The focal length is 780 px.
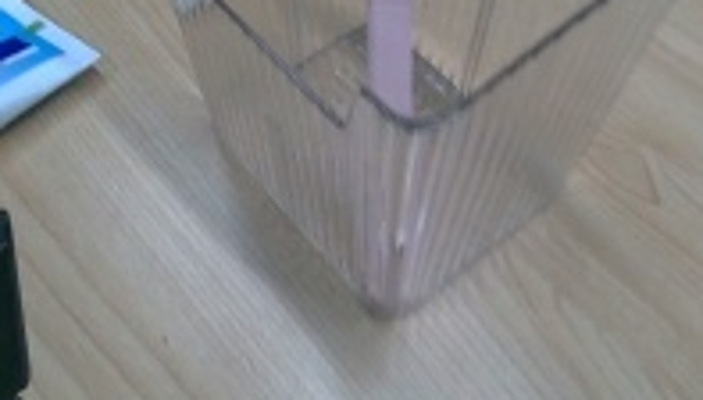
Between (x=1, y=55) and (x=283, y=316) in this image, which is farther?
(x=1, y=55)

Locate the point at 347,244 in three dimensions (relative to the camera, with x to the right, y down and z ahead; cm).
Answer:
(-0.1, 1.2, 21.2)

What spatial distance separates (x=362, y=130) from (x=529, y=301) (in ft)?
0.355

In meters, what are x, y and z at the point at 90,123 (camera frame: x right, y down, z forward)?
(-0.092, -0.027, 0.272)

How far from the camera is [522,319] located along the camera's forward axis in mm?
234

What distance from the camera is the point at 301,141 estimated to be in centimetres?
19.0

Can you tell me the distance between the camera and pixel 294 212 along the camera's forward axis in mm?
238

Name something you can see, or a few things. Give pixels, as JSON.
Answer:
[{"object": "clear square plastic cup", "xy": [437, 30]}]

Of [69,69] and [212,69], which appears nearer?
[212,69]

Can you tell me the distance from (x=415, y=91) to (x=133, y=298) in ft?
0.393

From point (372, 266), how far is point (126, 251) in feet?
0.284

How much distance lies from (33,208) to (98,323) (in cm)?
4.9

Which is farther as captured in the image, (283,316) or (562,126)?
(283,316)

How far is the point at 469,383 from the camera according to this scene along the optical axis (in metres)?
0.224

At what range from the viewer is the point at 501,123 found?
161mm

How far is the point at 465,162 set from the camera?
6.47 inches

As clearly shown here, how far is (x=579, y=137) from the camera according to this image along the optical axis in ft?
0.706

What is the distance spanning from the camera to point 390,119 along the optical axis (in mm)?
142
